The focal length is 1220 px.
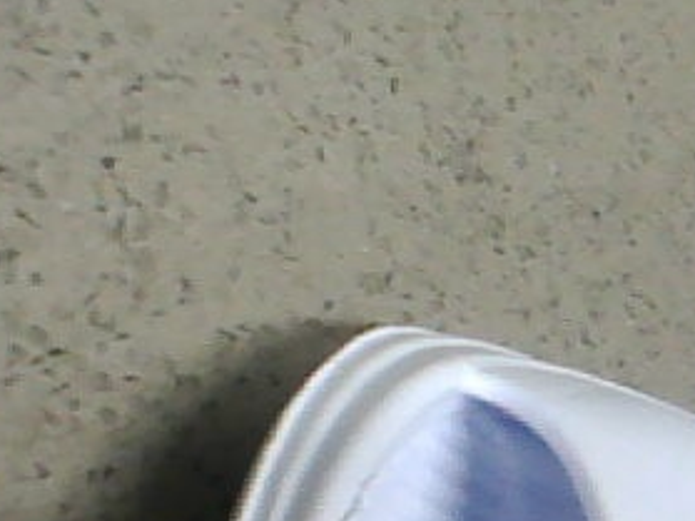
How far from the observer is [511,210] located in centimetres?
22.7

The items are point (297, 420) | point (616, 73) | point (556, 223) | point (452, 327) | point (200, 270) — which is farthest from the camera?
point (616, 73)

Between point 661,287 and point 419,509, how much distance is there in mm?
119

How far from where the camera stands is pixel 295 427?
0.472ft

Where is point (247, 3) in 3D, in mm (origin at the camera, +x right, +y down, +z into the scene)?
(-16, -40, 193)

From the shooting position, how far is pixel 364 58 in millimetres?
209

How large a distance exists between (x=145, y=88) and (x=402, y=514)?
7.0cm

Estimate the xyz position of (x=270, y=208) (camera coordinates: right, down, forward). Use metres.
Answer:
(-0.012, -0.008, 0.184)

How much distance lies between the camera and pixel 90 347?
0.15 m

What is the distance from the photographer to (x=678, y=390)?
0.25m

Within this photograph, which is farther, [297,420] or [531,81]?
[531,81]

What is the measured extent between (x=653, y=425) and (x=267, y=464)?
6.1 centimetres

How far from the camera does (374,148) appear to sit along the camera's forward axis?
0.20m

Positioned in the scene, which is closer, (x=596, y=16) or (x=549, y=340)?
(x=549, y=340)

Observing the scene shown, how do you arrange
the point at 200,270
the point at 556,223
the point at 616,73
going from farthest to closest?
1. the point at 616,73
2. the point at 556,223
3. the point at 200,270

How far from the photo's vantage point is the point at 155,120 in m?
0.17

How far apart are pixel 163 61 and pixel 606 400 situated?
7.9 cm

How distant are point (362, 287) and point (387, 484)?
0.162 ft

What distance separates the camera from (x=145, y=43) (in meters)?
0.18

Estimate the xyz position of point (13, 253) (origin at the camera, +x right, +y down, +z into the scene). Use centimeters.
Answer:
(-4.1, -0.1, 15.0)

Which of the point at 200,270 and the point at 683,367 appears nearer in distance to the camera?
the point at 200,270

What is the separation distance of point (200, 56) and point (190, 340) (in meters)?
0.04

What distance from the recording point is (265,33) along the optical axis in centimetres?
19.3
